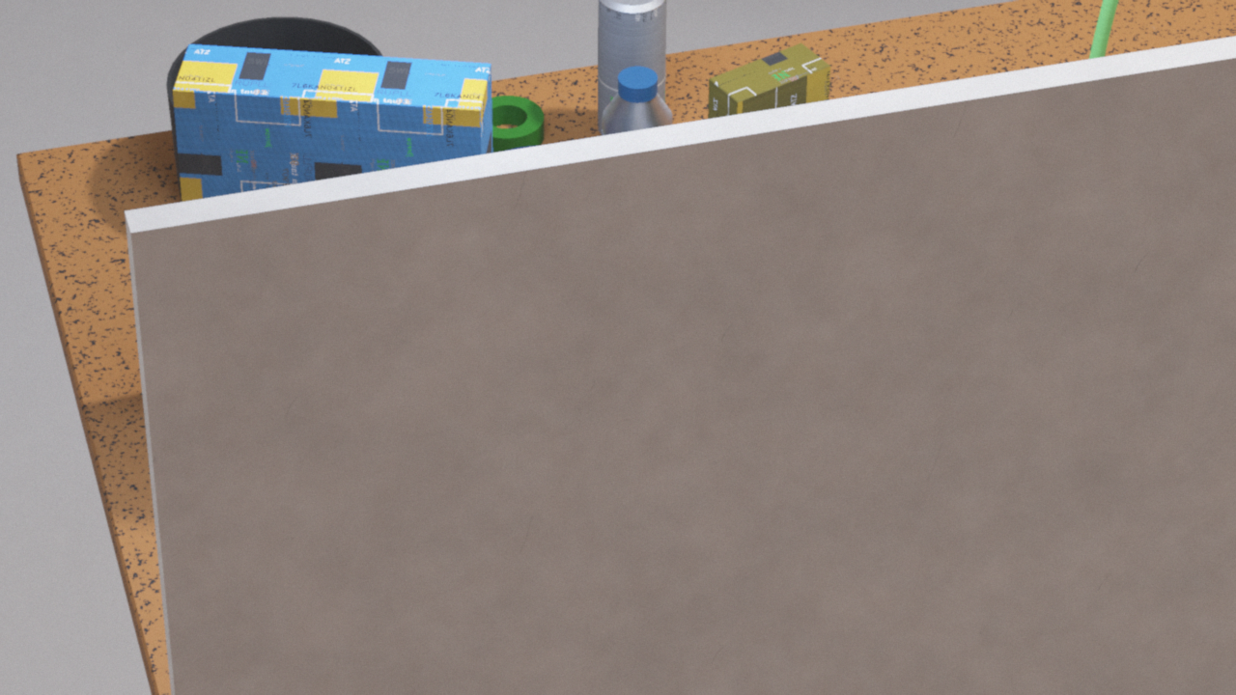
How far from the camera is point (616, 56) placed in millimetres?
2929

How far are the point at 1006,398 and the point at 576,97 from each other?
0.847m

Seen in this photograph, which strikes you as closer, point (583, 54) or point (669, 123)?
point (669, 123)

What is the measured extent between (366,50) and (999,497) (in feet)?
2.681

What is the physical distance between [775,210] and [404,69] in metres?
0.493

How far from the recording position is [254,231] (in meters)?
2.040

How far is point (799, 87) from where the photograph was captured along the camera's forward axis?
278.5 centimetres

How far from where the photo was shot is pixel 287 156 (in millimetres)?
2556

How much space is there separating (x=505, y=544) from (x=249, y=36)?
84.0cm

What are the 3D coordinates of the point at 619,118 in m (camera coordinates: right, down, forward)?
(0.001, -0.173, 2.858)

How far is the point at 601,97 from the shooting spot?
296.8cm

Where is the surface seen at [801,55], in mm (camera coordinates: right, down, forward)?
(136, -216, 2802)

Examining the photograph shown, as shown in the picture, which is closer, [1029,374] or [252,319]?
[252,319]

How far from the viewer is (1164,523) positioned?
2372 mm

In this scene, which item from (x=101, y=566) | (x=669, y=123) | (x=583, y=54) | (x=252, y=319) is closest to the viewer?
(x=252, y=319)

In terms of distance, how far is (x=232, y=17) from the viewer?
4657mm

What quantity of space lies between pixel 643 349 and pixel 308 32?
869mm

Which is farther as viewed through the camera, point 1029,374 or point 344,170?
point 344,170

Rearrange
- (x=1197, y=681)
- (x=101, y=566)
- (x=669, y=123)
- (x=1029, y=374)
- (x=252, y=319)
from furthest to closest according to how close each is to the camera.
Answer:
(x=101, y=566) → (x=669, y=123) → (x=1197, y=681) → (x=1029, y=374) → (x=252, y=319)

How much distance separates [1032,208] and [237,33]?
954 mm

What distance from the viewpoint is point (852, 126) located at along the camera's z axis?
2108 mm

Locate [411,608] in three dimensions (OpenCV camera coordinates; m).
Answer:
(-0.122, 0.155, 2.243)

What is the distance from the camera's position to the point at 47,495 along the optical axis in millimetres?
3961
